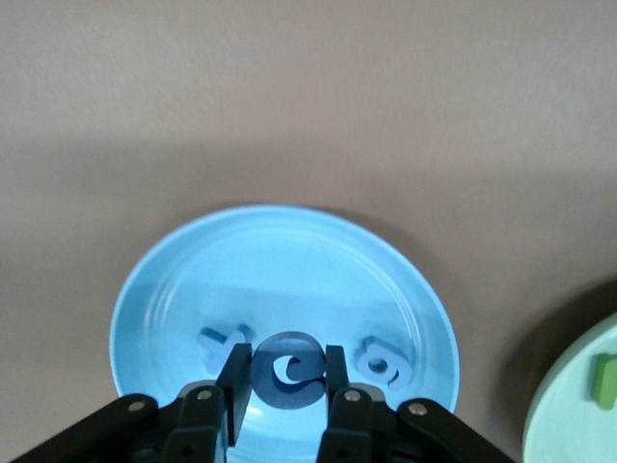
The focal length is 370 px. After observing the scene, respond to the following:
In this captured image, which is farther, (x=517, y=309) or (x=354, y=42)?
(x=517, y=309)

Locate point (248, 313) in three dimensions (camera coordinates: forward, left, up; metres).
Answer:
(0.226, 0.038, -0.047)

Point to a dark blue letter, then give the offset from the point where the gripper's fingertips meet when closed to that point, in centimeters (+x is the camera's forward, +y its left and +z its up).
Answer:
[273,387], offset (-1.8, 0.5, 0.3)

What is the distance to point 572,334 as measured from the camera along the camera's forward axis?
21.4cm

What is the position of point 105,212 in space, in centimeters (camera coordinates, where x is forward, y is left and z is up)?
(22.2, 12.3, 1.4)

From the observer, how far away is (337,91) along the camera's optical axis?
191 millimetres

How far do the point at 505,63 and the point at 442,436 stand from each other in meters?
0.17

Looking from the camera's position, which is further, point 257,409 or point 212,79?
point 257,409

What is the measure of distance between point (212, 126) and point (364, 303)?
13.0cm

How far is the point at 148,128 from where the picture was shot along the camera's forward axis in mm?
206

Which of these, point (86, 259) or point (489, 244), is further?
point (86, 259)

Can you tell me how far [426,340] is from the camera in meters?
0.21

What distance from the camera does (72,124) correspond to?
209 millimetres

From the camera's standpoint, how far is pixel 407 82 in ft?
0.61

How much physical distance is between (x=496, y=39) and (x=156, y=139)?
182 mm

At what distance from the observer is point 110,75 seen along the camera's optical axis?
0.20 m

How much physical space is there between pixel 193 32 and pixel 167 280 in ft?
0.44

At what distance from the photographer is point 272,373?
14.6 centimetres

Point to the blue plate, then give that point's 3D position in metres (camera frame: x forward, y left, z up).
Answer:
(174, 280), at (0.215, 0.079, -0.026)
